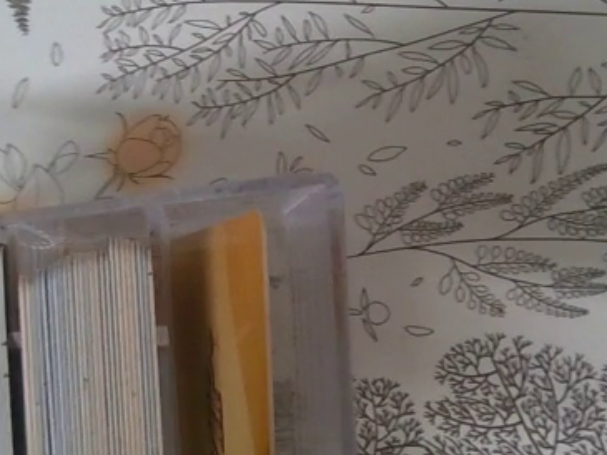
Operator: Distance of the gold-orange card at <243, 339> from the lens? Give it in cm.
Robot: 9.5 centimeters
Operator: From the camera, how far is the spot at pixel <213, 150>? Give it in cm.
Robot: 17.2 centimeters
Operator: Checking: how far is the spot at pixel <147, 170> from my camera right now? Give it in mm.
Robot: 175 millimeters
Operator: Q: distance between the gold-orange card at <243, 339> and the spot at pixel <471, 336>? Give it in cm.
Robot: 8.1 centimeters
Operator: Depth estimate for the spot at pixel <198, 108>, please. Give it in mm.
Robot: 174 millimeters
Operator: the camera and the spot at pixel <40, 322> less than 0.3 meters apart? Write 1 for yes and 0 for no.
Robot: 1
